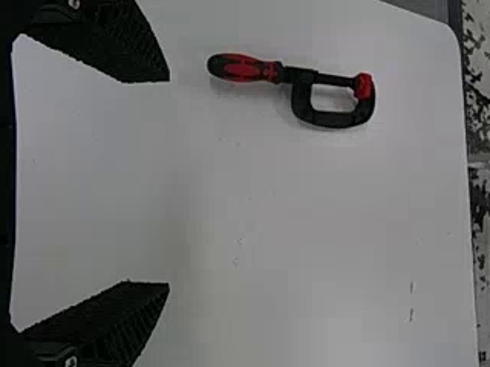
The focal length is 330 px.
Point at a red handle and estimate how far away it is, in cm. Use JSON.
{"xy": [231, 66], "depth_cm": 30.9}
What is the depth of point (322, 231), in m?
0.386
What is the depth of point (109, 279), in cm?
28.1
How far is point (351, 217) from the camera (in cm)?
40.7
